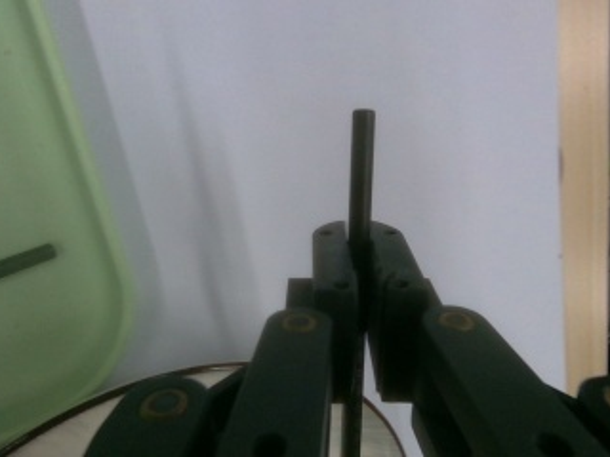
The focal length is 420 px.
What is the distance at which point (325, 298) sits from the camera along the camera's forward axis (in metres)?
0.076

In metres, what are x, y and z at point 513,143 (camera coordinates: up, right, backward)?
(0.044, 0.108, -0.210)

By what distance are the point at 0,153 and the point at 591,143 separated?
0.326 m

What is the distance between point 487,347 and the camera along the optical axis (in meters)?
0.062

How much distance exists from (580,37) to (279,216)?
245mm

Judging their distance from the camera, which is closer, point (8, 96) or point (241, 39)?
point (8, 96)

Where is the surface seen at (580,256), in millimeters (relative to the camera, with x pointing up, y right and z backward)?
(-20, 196, -288)

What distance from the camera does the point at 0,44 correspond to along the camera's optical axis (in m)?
0.105

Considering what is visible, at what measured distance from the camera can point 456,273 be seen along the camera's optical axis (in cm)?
20.0

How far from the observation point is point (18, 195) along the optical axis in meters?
0.111

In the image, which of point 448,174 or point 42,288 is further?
point 448,174

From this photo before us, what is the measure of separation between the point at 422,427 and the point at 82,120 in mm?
114

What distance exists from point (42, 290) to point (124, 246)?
0.079ft

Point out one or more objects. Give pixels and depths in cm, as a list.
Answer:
- thin black chopstick [361, 181]: 9.3 cm

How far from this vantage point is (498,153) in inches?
8.06

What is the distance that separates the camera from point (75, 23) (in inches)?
4.47

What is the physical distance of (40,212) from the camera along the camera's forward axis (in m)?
0.113

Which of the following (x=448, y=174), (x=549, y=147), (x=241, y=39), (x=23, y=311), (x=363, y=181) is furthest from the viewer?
(x=549, y=147)
